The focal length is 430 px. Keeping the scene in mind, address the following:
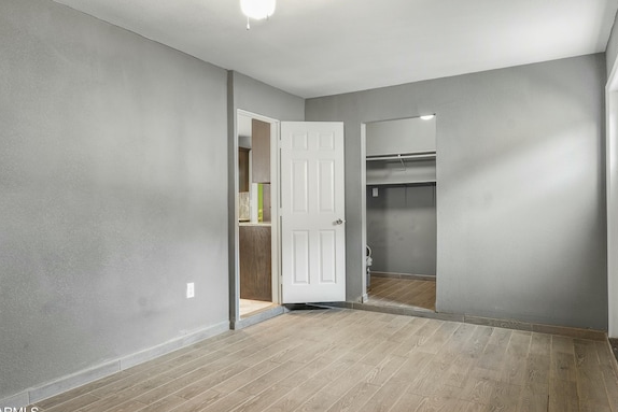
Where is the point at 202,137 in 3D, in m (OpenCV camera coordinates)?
(-0.95, -0.62, 3.84)

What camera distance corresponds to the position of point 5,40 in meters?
2.46

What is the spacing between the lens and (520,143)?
160 inches

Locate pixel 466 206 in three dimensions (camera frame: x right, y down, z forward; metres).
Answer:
(1.59, 0.00, 4.33)

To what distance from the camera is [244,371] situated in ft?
9.84

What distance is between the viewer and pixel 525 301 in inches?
159

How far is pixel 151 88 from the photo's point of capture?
3.37m

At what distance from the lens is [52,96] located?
269 centimetres

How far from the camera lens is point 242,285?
203 inches

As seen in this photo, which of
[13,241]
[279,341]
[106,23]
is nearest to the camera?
[13,241]

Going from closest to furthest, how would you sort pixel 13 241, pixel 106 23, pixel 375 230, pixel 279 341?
pixel 13 241, pixel 106 23, pixel 279 341, pixel 375 230

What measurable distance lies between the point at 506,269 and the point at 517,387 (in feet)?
5.36

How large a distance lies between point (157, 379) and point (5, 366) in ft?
2.89

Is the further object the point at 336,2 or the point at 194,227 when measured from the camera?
the point at 194,227

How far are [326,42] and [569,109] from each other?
227cm

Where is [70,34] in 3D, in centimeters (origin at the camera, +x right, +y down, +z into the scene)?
(-157, -113, 280)

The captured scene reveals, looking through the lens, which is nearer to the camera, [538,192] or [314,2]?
[314,2]

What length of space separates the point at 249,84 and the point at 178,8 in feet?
5.06

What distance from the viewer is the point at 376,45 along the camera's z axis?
141 inches

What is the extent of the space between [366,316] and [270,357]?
1544 mm

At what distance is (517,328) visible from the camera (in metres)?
4.04

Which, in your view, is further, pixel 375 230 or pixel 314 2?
pixel 375 230

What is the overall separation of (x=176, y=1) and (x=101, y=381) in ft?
8.38
